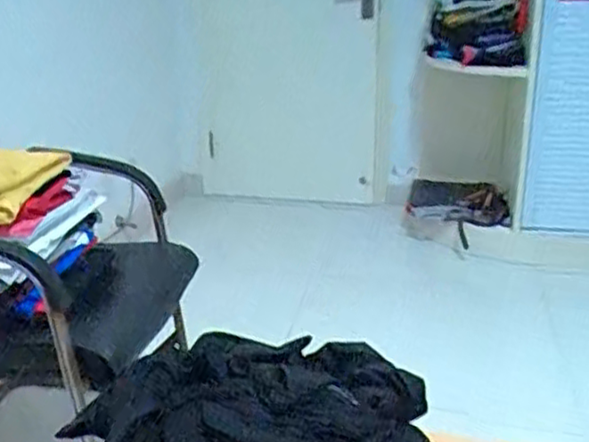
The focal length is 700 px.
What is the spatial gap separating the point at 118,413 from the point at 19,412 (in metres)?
1.052

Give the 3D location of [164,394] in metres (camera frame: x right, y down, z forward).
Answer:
(-0.152, 0.203, 0.811)

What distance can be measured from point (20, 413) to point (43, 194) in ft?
2.243

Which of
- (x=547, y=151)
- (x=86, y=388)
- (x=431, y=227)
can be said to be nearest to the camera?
(x=86, y=388)

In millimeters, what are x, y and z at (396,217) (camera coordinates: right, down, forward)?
(429, -13, 2965)

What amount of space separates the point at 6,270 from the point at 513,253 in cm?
172.2

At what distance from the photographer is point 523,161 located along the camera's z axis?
2504 mm

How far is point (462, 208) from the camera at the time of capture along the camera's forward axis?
8.531 feet

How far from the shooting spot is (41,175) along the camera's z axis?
1.381 meters

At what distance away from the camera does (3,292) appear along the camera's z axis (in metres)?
1.269

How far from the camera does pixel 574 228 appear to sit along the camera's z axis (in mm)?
2457

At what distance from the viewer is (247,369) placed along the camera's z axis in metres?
0.805

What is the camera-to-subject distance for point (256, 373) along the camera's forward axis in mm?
795

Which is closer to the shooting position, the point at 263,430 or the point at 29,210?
the point at 263,430

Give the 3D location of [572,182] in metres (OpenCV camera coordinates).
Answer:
(0.971, -0.136, 2.506)

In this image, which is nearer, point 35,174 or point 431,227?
point 35,174

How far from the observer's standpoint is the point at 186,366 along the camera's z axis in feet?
2.773

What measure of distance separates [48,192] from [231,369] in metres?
0.721

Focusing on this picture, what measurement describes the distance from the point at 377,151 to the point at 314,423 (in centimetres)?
221.5

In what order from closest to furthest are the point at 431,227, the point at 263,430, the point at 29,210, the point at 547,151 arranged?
the point at 263,430 → the point at 29,210 → the point at 547,151 → the point at 431,227

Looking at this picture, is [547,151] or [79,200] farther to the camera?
[547,151]

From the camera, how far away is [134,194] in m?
2.490

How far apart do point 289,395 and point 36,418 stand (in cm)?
118.6
